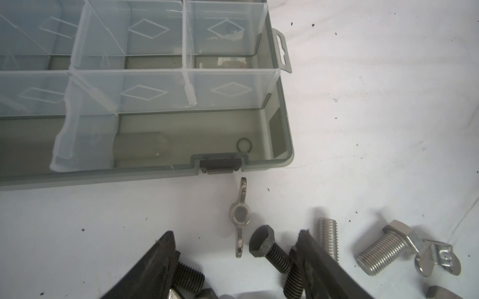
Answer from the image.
Q: Which of the image's two halves, left or right, should you print if you want the part of the grey organiser box at <142, 88> in the print?
A: Left.
Q: Which side of the image is free of the grey organiser box at <142, 88>, right or left?
A: Right.
